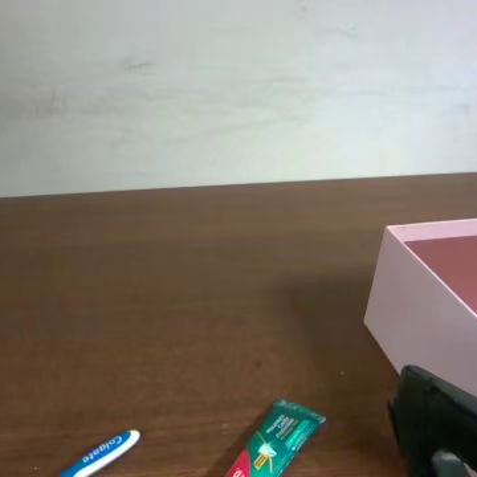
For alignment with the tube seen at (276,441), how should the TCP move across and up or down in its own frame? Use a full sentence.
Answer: The alignment correction needed for the tube seen at (276,441) in the gripper's own frame is 2.1 in to the right and 5.8 in down.
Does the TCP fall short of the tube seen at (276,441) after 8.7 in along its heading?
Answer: no
